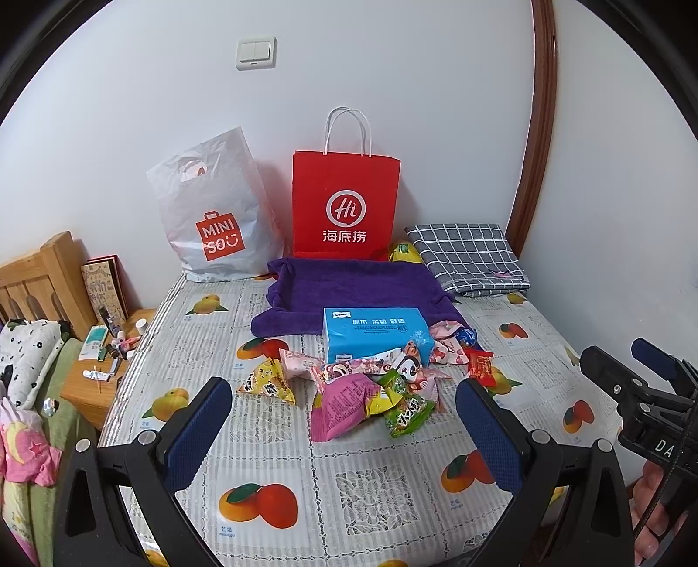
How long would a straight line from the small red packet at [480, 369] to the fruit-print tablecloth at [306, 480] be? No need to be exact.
30 centimeters
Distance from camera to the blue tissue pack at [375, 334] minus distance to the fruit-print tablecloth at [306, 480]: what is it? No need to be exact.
13 centimeters
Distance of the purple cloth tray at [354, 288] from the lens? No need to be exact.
57 centimeters
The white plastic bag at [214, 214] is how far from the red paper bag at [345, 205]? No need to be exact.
27 centimeters
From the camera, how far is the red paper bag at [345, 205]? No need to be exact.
54 centimeters
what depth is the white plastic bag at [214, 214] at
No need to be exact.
46 centimeters
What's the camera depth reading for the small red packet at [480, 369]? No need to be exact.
37 centimeters
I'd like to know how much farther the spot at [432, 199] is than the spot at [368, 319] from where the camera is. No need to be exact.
28 centimeters
